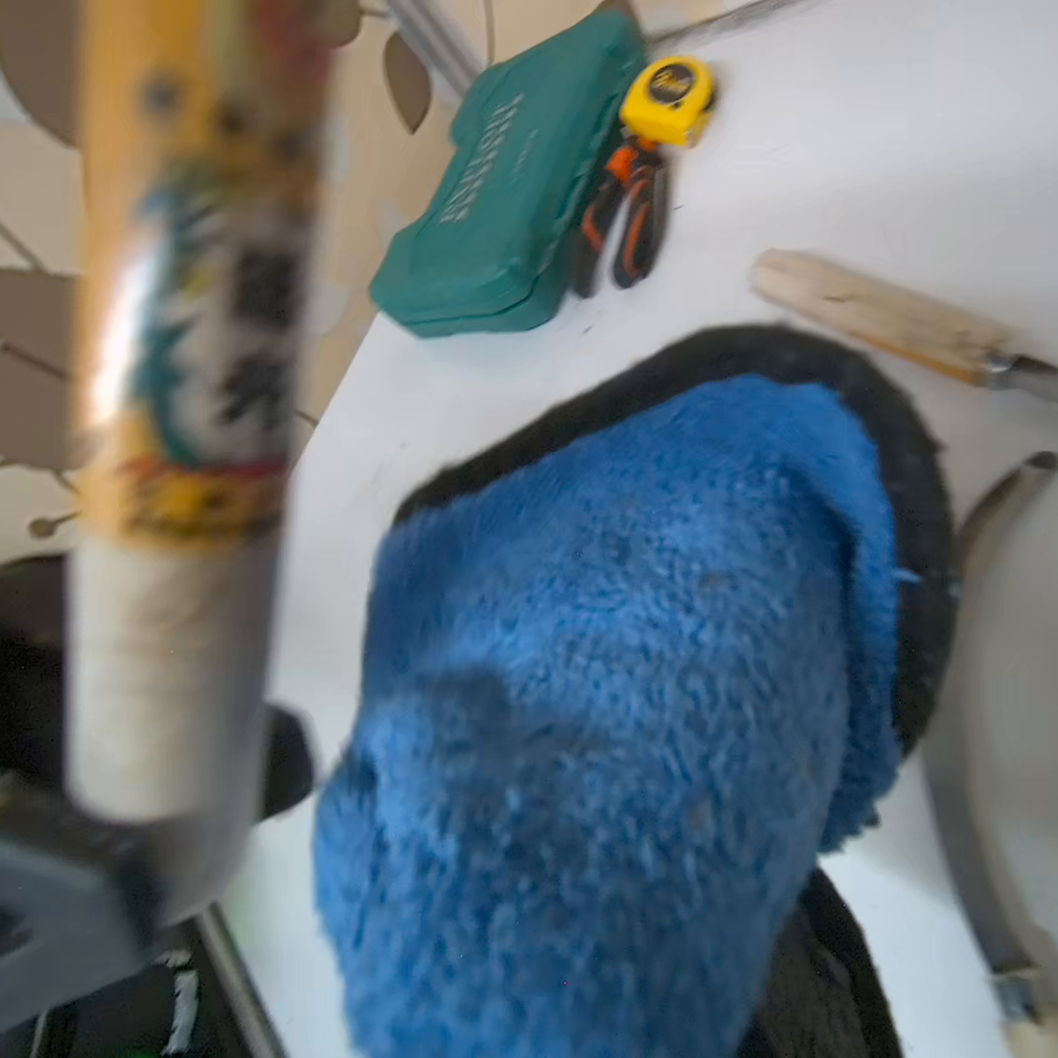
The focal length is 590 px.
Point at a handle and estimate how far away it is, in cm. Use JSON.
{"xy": [870, 310], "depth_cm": 27.2}
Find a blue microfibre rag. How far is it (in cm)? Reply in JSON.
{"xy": [599, 909], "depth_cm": 6.1}
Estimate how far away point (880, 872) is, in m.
0.201
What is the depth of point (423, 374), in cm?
50.5
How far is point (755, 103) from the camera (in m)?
0.410
